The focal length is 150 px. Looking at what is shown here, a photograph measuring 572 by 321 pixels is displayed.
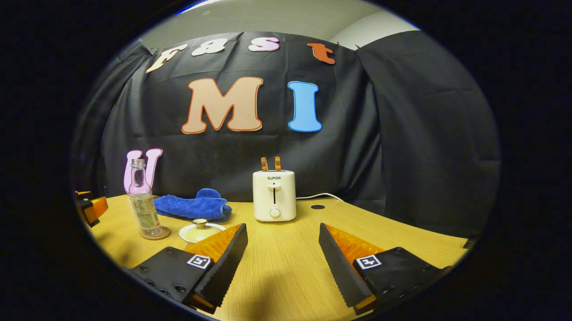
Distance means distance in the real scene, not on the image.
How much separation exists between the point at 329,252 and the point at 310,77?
0.833 meters

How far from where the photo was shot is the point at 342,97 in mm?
689

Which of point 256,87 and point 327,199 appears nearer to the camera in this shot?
point 256,87

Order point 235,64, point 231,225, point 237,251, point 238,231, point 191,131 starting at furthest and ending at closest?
point 235,64 > point 191,131 > point 231,225 > point 238,231 > point 237,251

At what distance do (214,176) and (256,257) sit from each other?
494mm

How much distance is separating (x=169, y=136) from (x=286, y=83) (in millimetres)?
656

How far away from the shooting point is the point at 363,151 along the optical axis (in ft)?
2.298

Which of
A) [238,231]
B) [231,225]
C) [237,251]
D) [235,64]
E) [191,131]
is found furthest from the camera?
[235,64]

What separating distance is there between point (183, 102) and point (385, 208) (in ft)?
4.123

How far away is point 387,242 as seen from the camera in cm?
20.6

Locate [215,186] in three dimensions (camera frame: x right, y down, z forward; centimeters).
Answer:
(-32.5, 13.7, 60.5)

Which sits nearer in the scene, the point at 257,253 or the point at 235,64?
the point at 257,253

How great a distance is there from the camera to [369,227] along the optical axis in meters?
0.307

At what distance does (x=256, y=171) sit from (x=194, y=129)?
35.3 centimetres

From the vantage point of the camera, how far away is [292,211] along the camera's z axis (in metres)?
0.407

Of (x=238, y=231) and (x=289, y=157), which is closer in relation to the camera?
(x=238, y=231)

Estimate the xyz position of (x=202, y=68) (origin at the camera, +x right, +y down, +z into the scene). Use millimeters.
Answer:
(-447, -564, 524)

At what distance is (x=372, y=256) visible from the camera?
0.060 meters

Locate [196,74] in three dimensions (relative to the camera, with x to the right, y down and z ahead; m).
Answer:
(-0.468, -0.515, 0.519)

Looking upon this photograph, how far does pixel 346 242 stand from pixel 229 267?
0.313ft

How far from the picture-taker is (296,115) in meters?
0.649

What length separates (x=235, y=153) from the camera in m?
0.607

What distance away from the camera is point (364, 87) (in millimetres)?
706
